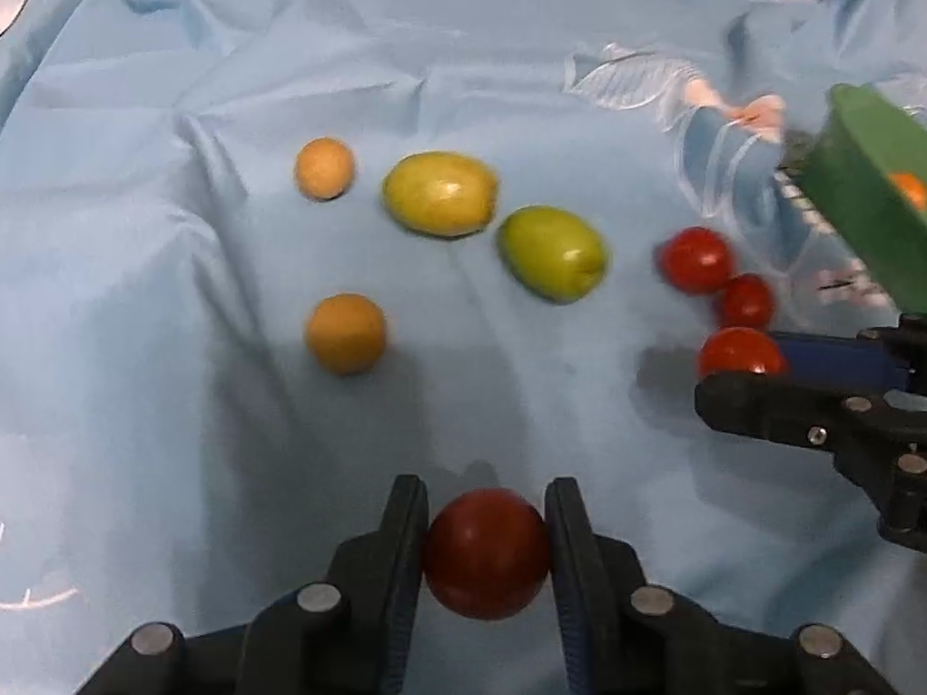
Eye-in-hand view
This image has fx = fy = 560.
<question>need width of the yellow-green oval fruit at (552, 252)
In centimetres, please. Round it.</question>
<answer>4 centimeters.</answer>
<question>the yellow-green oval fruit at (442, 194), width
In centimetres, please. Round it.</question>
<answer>4 centimeters.</answer>
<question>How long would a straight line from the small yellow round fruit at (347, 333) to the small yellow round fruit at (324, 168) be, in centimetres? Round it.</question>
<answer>8 centimeters.</answer>
